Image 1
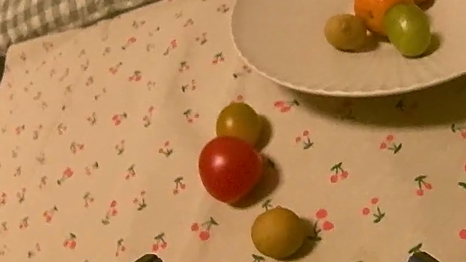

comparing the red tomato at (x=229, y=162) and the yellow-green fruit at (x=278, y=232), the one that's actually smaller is the yellow-green fruit.
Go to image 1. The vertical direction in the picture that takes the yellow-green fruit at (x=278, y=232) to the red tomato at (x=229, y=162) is up.
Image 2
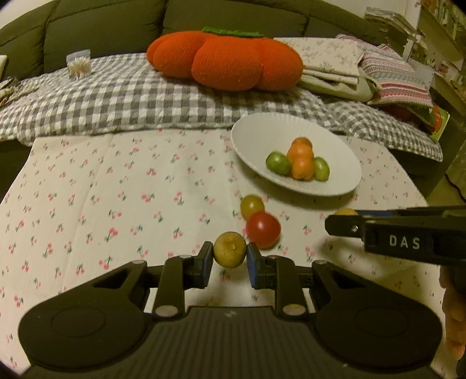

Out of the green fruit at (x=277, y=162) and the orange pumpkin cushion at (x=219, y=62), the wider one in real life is the orange pumpkin cushion.
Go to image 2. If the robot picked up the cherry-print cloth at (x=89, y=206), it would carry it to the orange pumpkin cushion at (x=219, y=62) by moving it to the right in the frame.
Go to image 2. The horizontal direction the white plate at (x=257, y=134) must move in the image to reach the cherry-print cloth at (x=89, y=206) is left.
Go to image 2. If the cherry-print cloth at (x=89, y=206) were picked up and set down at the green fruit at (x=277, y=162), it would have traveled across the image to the right.
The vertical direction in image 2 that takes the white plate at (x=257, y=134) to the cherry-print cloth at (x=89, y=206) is down.
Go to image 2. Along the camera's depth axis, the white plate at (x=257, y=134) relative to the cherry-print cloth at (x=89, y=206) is farther.
